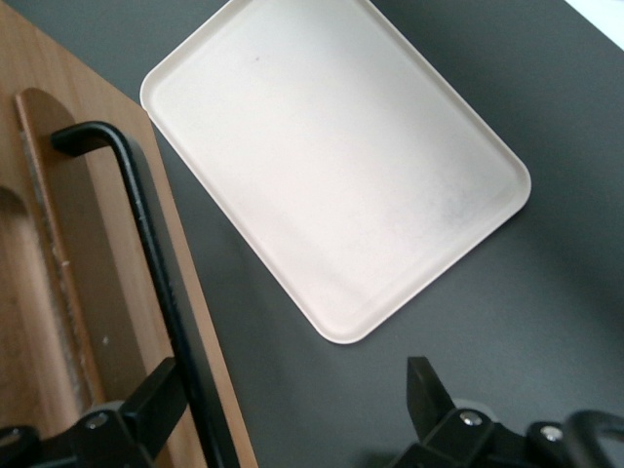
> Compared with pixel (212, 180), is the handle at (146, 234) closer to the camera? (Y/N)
Y
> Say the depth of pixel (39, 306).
13.7 cm
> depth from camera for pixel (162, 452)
15.1 cm
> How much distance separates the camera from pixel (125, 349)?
15.7 cm
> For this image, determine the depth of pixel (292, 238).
40.7 cm
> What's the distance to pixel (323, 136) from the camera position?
41.0 cm
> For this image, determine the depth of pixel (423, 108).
39.9 cm
